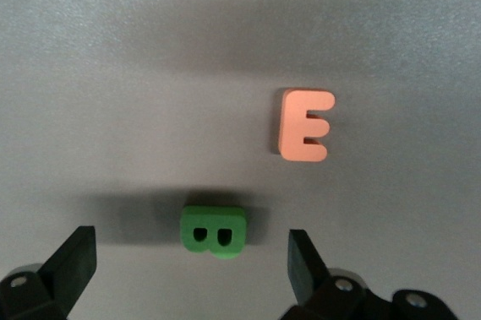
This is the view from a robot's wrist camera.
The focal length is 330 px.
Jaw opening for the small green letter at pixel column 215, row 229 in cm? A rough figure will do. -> 3 centimeters
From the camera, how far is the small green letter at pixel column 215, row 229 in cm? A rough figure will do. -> 16 centimeters
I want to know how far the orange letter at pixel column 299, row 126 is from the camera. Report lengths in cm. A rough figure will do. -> 14 centimeters
